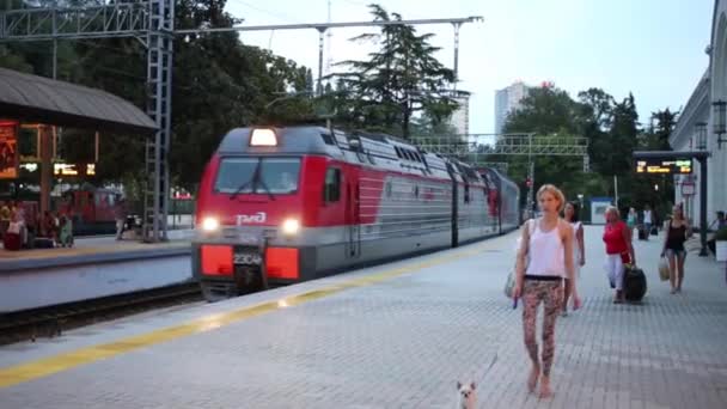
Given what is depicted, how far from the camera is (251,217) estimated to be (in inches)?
631

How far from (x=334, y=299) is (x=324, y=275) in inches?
126

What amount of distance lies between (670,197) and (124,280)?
52.0 metres

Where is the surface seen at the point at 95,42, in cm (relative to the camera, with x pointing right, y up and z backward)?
(-1021, 616, -3306)

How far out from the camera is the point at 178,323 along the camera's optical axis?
1127cm

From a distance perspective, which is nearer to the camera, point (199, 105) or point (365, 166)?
point (365, 166)

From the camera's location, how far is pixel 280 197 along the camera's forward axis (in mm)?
15961

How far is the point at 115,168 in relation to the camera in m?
33.9

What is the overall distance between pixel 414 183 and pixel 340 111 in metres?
22.0

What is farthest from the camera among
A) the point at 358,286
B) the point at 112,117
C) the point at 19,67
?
the point at 19,67

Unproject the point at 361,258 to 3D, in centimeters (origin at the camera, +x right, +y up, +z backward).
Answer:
(-4, -119, -1906)

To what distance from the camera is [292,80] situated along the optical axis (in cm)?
5544

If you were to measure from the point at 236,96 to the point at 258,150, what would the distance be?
17.4 meters

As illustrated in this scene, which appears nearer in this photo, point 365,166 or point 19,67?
point 365,166

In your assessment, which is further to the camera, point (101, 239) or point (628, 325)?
point (101, 239)

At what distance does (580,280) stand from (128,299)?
34.7 feet

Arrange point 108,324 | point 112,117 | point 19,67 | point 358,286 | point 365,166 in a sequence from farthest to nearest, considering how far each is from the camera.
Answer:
1. point 19,67
2. point 112,117
3. point 365,166
4. point 358,286
5. point 108,324

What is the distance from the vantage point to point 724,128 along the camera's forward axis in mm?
26312

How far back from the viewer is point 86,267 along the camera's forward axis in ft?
70.4

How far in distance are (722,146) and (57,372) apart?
1233 inches

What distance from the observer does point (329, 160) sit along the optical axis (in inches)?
647

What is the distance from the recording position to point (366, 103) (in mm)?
44719

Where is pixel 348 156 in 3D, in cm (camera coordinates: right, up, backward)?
(-30, 98, -1766)
